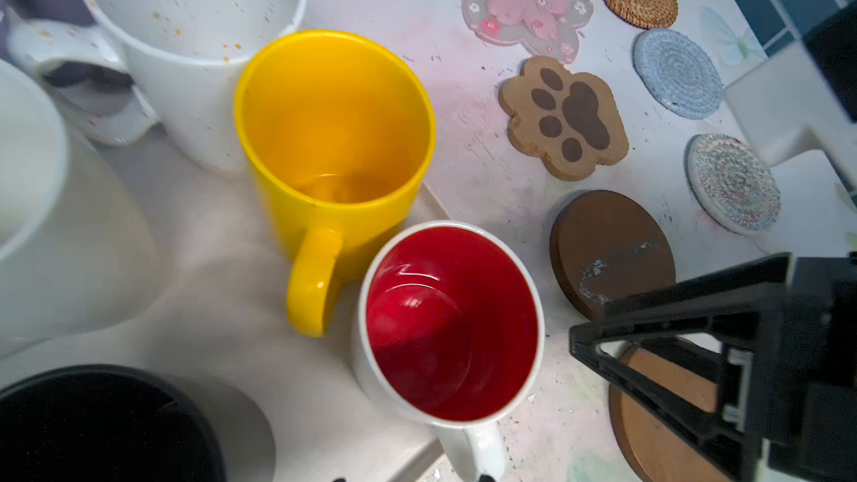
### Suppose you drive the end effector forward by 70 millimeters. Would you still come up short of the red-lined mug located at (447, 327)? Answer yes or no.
yes

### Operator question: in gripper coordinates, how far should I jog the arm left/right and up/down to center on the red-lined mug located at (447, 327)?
22 millimeters to the right and 25 millimeters down

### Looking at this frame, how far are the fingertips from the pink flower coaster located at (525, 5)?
402 millimeters

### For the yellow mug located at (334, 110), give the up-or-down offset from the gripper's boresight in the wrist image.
86 millimeters up

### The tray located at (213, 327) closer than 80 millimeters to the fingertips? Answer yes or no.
no

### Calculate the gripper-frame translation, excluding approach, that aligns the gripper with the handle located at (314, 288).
39 millimeters to the left and 28 millimeters up

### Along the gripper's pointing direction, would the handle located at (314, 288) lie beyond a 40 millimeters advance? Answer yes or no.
yes

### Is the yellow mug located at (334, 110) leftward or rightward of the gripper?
left

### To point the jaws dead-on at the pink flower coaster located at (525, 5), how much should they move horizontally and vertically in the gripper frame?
110 millimeters to the right and 169 millimeters up

